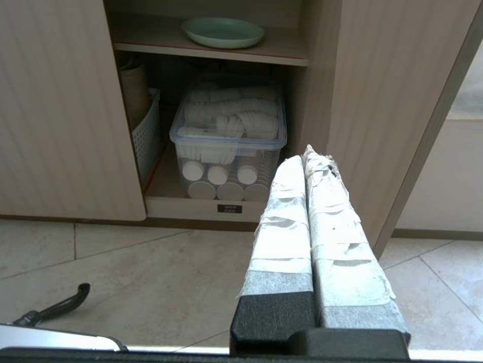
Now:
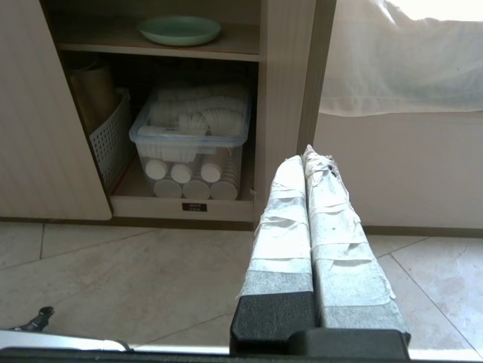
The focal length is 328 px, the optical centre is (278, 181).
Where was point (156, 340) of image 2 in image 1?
[200, 341]
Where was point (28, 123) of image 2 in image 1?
[74, 123]
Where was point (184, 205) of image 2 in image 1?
[220, 206]
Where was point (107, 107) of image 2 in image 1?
[140, 107]
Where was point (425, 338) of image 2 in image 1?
[462, 339]
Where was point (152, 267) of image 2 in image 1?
[189, 268]
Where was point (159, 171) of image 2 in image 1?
[196, 173]
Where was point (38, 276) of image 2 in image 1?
[75, 276]
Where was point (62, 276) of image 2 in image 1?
[99, 277]
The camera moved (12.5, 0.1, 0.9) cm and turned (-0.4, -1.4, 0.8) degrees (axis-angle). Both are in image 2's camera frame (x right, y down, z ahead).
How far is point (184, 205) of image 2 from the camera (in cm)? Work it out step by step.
In image 1: (220, 206)
Lens distortion: small
Corrected for the turn = (220, 206) rotated by (0.4, 1.4, -0.8) degrees = (229, 204)
Parallax in x = 229 - 184 = 45 px
Pixels from centre = 229 - 278 = -49 px
Depth = (focal length * move right - pixels from centre * move ahead) / parallax = (328 * 12.5 - (-49) * 0.9) / 45 = (4100 - (-44.1)) / 45 = 4144.1 / 45 = 92.1 cm
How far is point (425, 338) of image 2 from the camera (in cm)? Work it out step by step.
In image 1: (462, 339)
Lens distortion: small
Corrected for the turn = (462, 339) rotated by (0.4, 1.4, -0.8) degrees = (474, 336)
Parallax in x = 474 - 425 = 49 px
Pixels from centre = 474 - 278 = 196 px
Depth = (focal length * move right - pixels from centre * move ahead) / parallax = (328 * 12.5 - 196 * 0.9) / 49 = (4100 - 176.4) / 49 = 3923.6 / 49 = 80.1 cm
